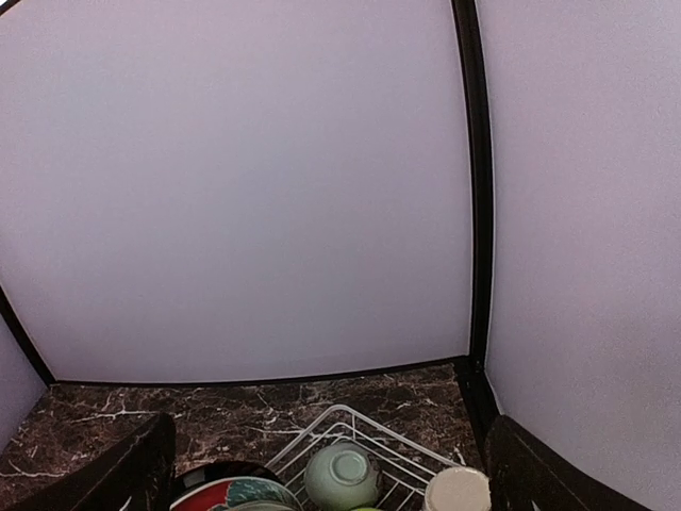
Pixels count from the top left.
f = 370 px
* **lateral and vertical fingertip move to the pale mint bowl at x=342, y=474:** 0.5 inches to the right, 14.4 inches down.
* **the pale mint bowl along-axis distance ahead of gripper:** 8.0 inches.
